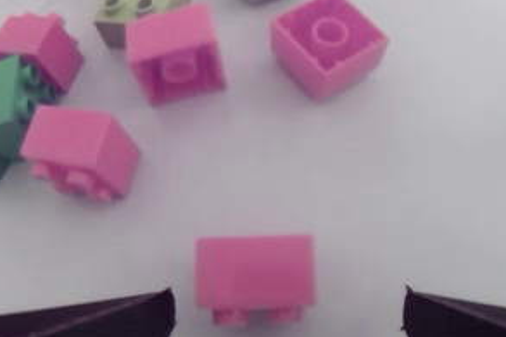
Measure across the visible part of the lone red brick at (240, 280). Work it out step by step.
Real size ≈ 3.1 cm
Edges: (195, 282), (314, 278)
Apparent size = √((314 - 195)² + (282 - 278)²) = 119 px
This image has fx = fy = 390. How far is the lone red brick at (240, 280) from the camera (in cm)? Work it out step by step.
Distance from the camera = focal length · real size / apparent size = 390 · 3.1 / 119 = 10.2 cm
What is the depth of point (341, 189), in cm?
14.0
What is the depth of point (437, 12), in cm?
16.5
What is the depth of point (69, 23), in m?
0.159
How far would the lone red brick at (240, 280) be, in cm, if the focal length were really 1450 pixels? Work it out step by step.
Distance from the camera = focal length · real size / apparent size = 1450 · 3.1 / 119 = 37.8 cm
